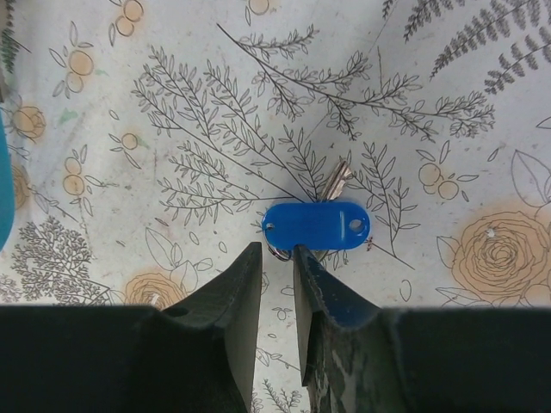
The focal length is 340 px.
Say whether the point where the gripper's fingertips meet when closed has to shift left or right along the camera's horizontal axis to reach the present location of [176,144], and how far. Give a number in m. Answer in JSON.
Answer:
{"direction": "left", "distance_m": 0.048}

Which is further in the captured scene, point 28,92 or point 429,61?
point 28,92

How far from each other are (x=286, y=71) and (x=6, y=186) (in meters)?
0.156

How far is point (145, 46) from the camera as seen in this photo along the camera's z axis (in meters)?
0.152

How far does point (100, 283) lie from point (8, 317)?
17.1cm

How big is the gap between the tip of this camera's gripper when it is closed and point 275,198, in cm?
2.5

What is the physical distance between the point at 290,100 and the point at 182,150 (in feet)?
0.185

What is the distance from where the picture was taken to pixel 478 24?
12.7 cm

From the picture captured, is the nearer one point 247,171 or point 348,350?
point 348,350

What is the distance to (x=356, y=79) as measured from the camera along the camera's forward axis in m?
0.139

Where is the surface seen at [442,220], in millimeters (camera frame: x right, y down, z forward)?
(71, 4, 146)

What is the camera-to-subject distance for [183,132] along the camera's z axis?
158 mm

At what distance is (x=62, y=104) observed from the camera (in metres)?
0.166

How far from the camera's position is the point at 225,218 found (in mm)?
164

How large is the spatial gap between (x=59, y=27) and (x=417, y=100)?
167mm

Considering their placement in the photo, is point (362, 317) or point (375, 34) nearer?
point (362, 317)

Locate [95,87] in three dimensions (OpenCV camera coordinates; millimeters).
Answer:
(-88, -59, 161)

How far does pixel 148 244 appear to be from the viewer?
17.5 cm

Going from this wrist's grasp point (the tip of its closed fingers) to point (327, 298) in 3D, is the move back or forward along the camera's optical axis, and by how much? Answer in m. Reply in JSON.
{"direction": "back", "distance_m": 0.063}

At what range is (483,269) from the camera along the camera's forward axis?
0.483 ft

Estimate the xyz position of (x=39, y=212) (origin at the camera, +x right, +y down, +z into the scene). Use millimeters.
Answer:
(-132, 1, 183)

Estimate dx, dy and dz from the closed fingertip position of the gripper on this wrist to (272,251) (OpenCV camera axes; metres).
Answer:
(-0.002, 0.001, 0.014)

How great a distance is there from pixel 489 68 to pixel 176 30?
0.131m

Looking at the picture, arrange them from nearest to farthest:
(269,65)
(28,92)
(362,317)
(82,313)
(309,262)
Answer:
(82,313) → (362,317) → (309,262) → (269,65) → (28,92)

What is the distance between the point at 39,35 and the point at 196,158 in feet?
0.317

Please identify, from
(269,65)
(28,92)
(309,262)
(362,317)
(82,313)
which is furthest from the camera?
(28,92)

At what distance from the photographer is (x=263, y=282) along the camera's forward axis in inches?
6.62
